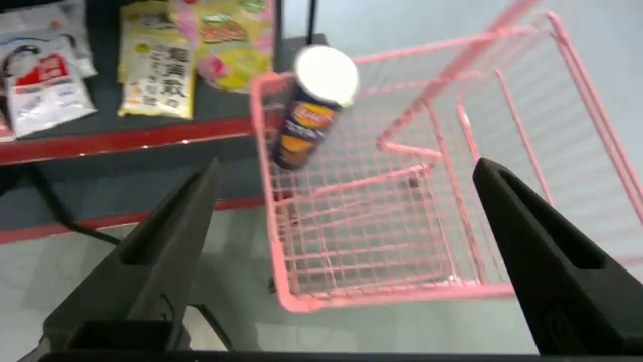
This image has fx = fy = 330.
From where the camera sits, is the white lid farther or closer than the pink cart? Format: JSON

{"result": "closer"}

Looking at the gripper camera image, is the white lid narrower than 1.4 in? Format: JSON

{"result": false}

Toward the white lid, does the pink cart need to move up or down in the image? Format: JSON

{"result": "up"}

